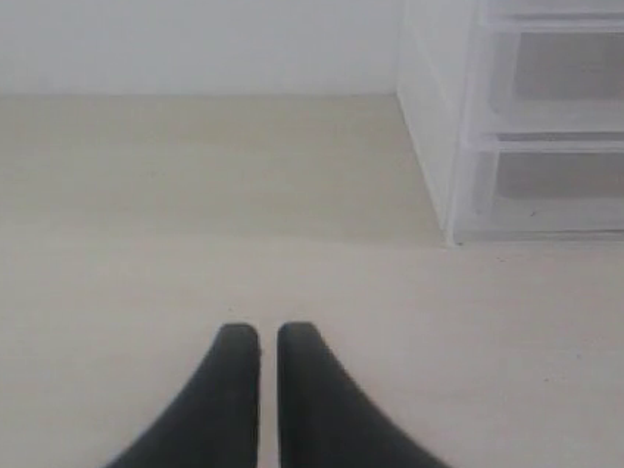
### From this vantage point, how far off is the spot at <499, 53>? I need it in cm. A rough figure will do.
42 cm

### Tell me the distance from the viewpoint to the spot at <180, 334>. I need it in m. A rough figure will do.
0.40 m

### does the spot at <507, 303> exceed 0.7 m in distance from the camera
no

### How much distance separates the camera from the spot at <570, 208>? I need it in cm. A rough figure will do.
47 cm

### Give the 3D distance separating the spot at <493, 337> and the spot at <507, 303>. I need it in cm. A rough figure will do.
3 cm

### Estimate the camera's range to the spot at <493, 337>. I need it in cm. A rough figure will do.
40 cm

